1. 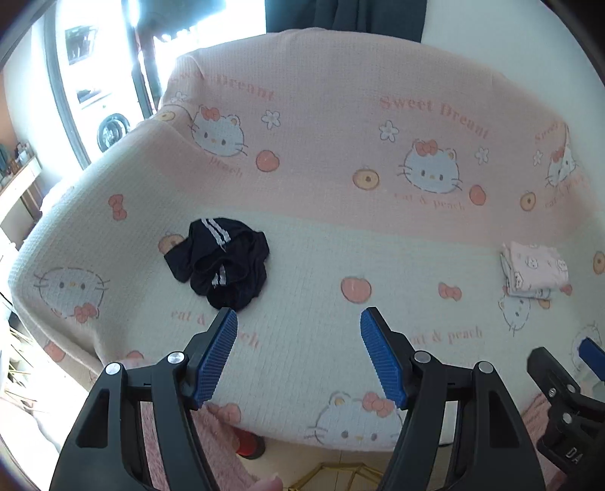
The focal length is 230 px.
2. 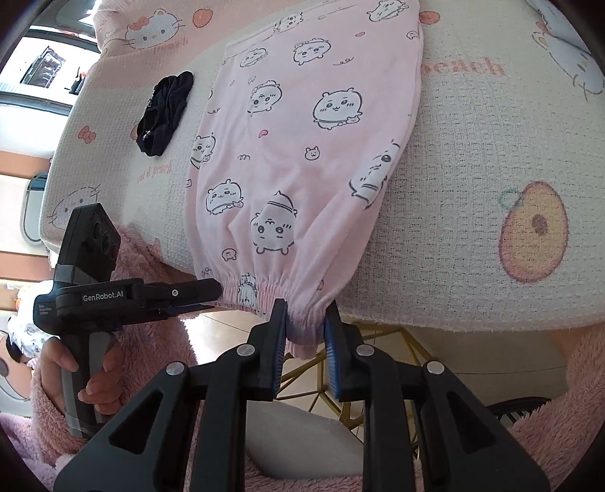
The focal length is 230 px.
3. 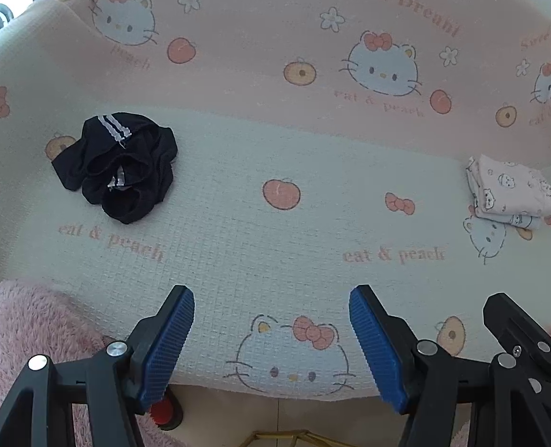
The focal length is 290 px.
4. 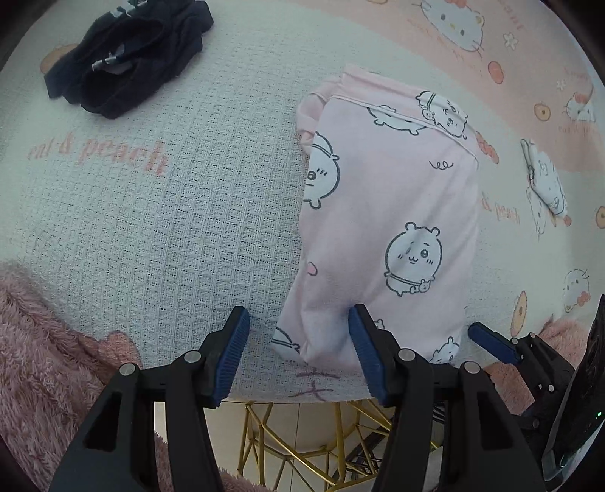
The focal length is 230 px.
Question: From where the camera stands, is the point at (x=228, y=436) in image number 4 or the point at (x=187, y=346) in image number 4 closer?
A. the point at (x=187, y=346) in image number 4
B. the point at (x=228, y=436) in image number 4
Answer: A. the point at (x=187, y=346) in image number 4

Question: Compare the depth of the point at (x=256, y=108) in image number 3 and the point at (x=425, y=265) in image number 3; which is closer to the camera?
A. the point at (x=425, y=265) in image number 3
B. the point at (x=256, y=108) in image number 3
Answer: A. the point at (x=425, y=265) in image number 3

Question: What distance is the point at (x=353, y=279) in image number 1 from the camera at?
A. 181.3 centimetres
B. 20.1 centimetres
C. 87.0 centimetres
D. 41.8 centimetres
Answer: D. 41.8 centimetres

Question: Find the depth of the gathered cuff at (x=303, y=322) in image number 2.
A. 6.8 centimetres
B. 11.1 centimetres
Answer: B. 11.1 centimetres

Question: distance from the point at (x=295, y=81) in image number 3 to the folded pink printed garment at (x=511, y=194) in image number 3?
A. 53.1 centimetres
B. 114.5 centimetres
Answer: A. 53.1 centimetres

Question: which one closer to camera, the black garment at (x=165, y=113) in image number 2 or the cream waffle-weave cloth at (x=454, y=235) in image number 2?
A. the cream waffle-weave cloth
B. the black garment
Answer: A. the cream waffle-weave cloth

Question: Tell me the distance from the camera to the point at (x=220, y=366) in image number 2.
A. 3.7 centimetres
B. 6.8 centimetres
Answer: B. 6.8 centimetres

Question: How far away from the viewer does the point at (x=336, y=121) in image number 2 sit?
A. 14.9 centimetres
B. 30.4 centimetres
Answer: A. 14.9 centimetres

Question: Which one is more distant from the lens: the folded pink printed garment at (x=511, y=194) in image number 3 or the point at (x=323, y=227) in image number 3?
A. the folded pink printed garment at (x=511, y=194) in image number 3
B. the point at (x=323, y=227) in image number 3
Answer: A. the folded pink printed garment at (x=511, y=194) in image number 3

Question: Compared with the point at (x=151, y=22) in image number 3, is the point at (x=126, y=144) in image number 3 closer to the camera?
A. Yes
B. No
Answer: A. Yes

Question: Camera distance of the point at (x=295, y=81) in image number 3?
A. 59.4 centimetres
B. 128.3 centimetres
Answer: A. 59.4 centimetres

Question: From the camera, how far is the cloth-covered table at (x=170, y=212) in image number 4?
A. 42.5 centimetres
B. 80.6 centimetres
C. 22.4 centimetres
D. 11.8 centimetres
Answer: D. 11.8 centimetres

